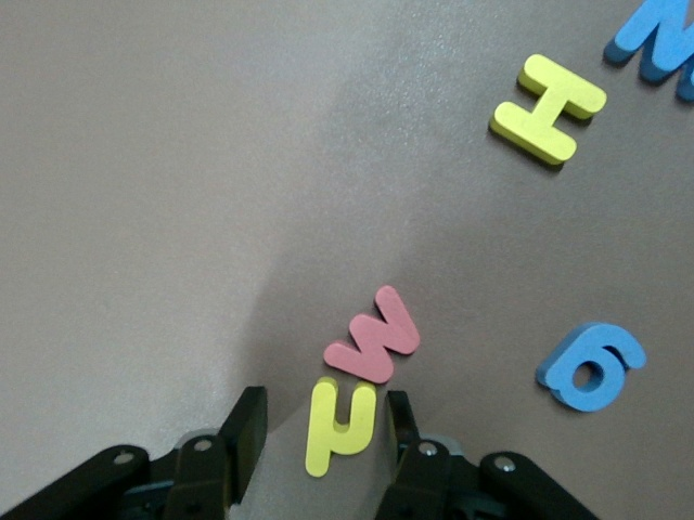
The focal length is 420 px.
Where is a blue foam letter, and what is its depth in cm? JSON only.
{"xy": [603, 346], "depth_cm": 14.7}
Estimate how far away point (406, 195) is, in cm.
16.0
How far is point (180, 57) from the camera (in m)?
0.166
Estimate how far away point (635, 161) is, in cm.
15.6
